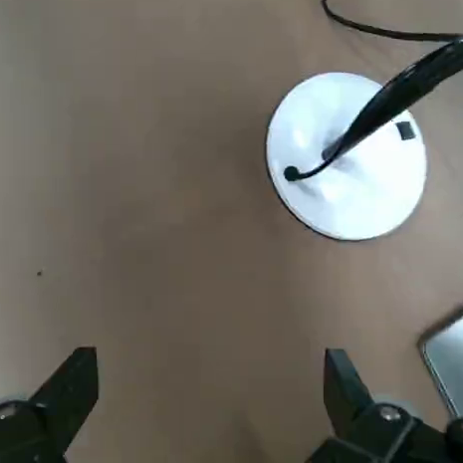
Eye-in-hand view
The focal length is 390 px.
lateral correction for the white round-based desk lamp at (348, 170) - Right
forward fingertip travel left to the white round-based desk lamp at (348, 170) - 17.0cm
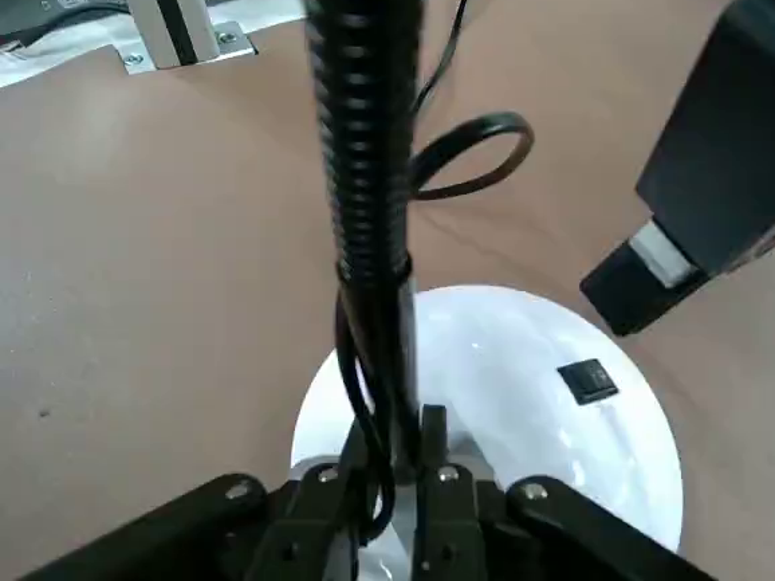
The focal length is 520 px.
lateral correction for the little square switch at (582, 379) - Right
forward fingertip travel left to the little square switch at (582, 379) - 4.5cm
